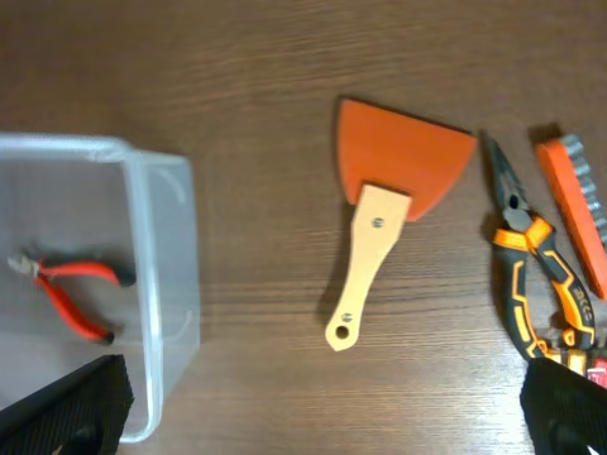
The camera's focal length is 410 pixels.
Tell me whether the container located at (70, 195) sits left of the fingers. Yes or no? yes
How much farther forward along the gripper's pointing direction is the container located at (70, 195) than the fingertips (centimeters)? 24.7
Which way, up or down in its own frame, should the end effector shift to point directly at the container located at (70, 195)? down
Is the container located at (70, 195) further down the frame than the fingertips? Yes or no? no
